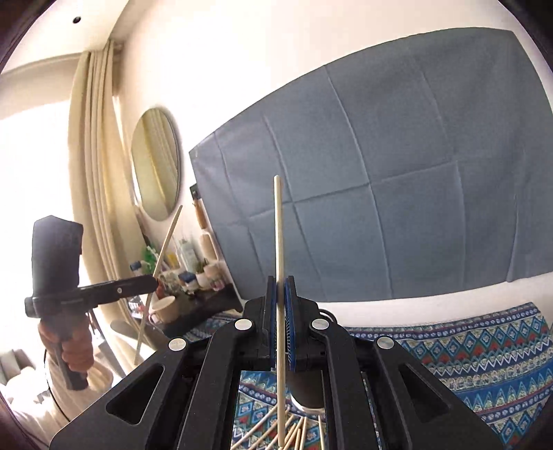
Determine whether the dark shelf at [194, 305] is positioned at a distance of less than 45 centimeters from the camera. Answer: No
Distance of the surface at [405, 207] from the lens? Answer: 39.8 centimeters
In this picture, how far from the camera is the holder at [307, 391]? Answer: 25.1 centimeters
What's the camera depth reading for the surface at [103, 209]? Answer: 86.8 centimeters
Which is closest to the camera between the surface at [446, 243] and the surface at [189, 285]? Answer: The surface at [446, 243]
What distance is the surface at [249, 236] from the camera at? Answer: 69.0 centimeters
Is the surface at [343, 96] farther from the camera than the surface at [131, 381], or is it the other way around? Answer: The surface at [343, 96]
